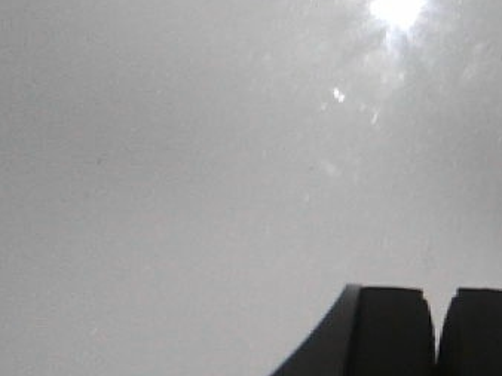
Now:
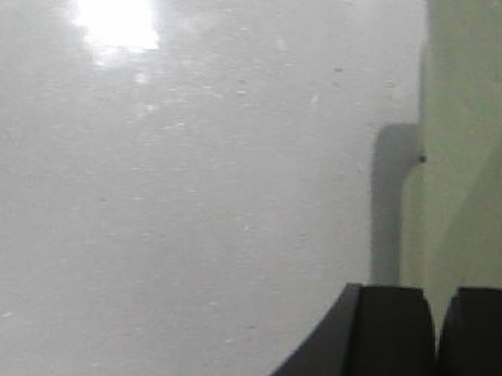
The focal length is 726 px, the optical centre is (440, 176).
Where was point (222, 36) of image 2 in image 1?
out of view
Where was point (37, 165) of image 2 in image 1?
[470, 34]
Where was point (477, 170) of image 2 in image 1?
out of view
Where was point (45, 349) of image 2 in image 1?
[464, 163]
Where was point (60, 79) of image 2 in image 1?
out of view
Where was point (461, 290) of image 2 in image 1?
on the gripper
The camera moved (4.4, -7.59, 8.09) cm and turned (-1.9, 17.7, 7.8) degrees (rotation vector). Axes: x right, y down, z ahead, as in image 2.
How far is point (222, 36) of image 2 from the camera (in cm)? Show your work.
Match in image 1: out of view, so can't triangulate
Estimated depth ≈ 32.5 cm
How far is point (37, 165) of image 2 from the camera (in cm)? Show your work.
Match in image 1: (470, 34)
Lens distortion: small
Without the rotation = (470, 34) rotated by (1.9, -17.7, -7.8) degrees = (218, 15)
Disparity in x = 218 - 37 = 181 px
Pixels from centre = 218 - 440 = -222 px
Depth = (focal length × move right - pixels from centre × move ahead) / disparity = (726 × 4.4 - (-222) × 8.09) / 181 = (3194.4 - (-1795.98)) / 181 = 4990.38 / 181 = 27.6 cm
